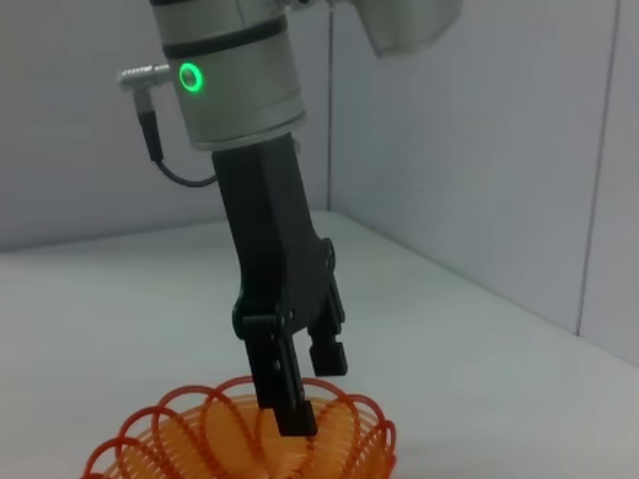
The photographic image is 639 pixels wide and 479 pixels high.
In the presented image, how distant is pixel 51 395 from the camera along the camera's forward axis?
1.806ft

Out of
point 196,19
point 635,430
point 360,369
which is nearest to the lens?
point 196,19

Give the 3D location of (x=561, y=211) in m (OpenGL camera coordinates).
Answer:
(0.171, 0.020, -0.634)

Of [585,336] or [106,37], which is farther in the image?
[106,37]

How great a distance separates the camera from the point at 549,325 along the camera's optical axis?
0.658m

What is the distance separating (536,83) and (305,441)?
1.103 feet

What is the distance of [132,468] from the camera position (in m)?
0.408

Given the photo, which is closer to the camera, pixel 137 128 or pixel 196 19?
pixel 196 19

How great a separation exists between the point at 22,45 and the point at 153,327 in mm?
310

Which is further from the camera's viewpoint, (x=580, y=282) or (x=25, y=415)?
(x=580, y=282)

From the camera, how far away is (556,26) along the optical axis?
61.1cm

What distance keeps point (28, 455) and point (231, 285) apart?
288 mm

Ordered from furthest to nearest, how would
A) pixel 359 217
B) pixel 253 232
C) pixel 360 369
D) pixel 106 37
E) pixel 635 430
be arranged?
pixel 359 217 > pixel 106 37 > pixel 360 369 > pixel 635 430 > pixel 253 232

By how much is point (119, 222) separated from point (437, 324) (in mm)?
370

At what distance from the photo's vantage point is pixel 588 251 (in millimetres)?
615

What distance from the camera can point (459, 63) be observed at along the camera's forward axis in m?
0.719

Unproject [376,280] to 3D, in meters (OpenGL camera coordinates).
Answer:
(0.049, -0.036, -0.753)

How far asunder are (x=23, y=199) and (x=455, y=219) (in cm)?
40.3

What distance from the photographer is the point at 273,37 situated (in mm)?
349

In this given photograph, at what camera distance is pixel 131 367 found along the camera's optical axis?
0.588 meters

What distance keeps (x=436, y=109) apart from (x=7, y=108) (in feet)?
1.266

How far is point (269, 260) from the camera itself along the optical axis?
1.251ft

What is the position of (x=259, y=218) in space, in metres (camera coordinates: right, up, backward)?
(-0.026, 0.009, -0.374)
